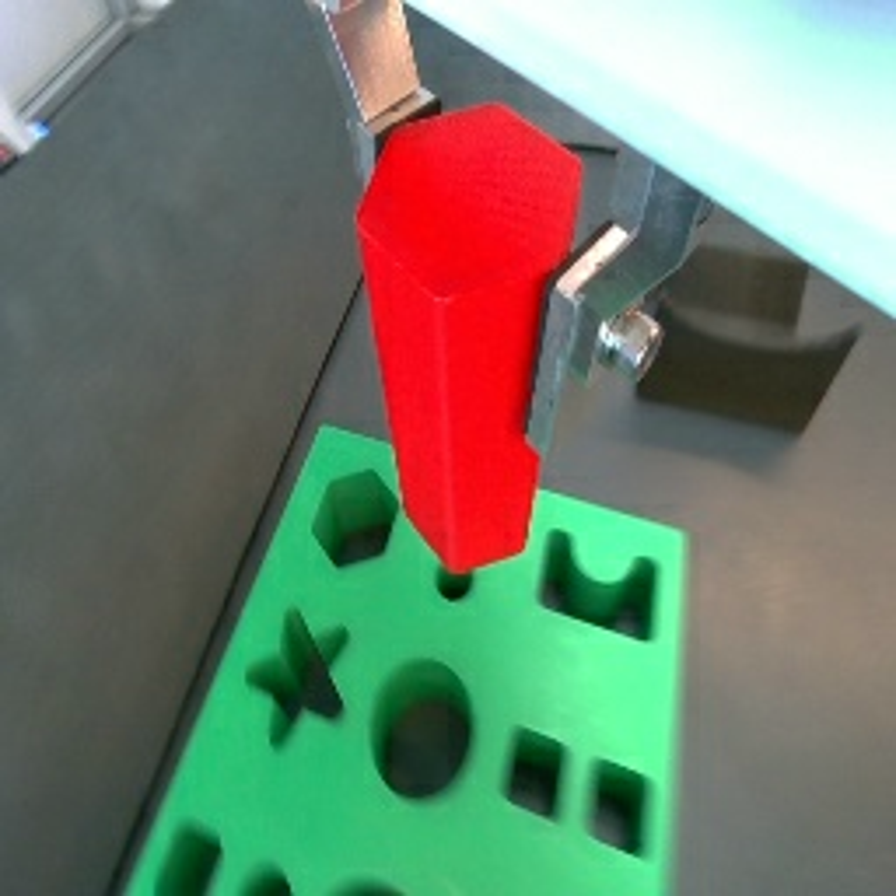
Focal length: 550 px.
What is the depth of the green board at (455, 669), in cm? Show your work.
True size: about 23.4 cm
Edges: (221, 662), (679, 676)
Apparent size = sqrt((679 - 221)^2 + (676 - 662)^2) = 458 px
Depth = focal length * true size / apparent size = 550 * 23.4 / 458 = 28.1 cm
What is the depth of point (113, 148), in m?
0.344
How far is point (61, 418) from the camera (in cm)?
30.0
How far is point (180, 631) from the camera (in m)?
0.326
